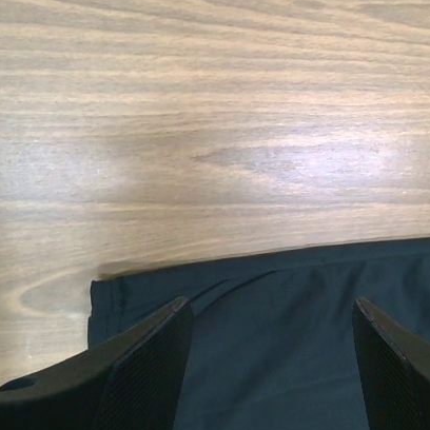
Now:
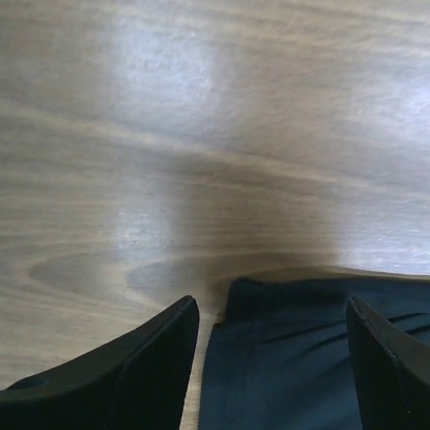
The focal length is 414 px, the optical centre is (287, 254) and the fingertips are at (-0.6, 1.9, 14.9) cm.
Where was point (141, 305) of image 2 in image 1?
[34, 317]
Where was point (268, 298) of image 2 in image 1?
[121, 292]
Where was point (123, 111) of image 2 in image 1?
out of view
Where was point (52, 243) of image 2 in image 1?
out of view
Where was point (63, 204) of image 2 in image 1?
out of view
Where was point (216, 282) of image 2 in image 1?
[85, 289]
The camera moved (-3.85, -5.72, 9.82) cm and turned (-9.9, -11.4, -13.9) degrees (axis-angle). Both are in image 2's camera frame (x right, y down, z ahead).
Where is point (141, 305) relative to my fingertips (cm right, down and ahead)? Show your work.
In image 1: (34, 317)
Lens distortion: small
Corrected for the turn = (34, 317) rotated by (9.9, 11.4, 13.9) degrees = (137, 196)
Parallax in y = 196 - 305 = -109 px
Pixels from centre = 196 - 254 = -58 px
Depth = (focal length * move down - pixels from centre * move ahead) / parallax = (414 * (-5.72) - (-58) * 9.82) / (-109) = (-2368.08 - (-569.56)) / (-109) = -1798.52 / (-109) = 16.5 cm
Right of the camera = (x - centre x) * depth / focal length = (141 - 287) * 16.5 / 414 = -5.8 cm
Down from the camera = (y - centre y) * depth / focal length = (305 - 254) * 16.5 / 414 = 2.0 cm
Offset = (right, down, depth) - fingertips = (-5.8, 2.0, 16.5) - (-0.6, 1.9, 14.9) = (-5.2, 0.1, 1.6) cm
Would the fingertips close on that exact spot? no
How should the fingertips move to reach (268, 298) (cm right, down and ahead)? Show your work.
In image 1: (121, 292)
Lens distortion: small
Corrected for the turn = (121, 292) rotated by (9.9, 11.4, 13.9) degrees = (214, 191)
Parallax in y = 191 - 298 = -107 px
Pixels from centre = 191 - 254 = -63 px
Depth = (focal length * move down - pixels from centre * move ahead) / parallax = (414 * (-5.72) - (-63) * 9.82) / (-107) = (-2368.08 - (-618.66)) / (-107) = -1749.42 / (-107) = 16.3 cm
Right of the camera = (x - centre x) * depth / focal length = (268 - 287) * 16.3 / 414 = -0.7 cm
Down from the camera = (y - centre y) * depth / focal length = (298 - 254) * 16.3 / 414 = 1.7 cm
Offset = (right, down, depth) - fingertips = (-0.7, 1.7, 16.3) - (-0.6, 1.9, 14.9) = (-0.1, -0.2, 1.4) cm
Would the fingertips close on that exact spot? maybe
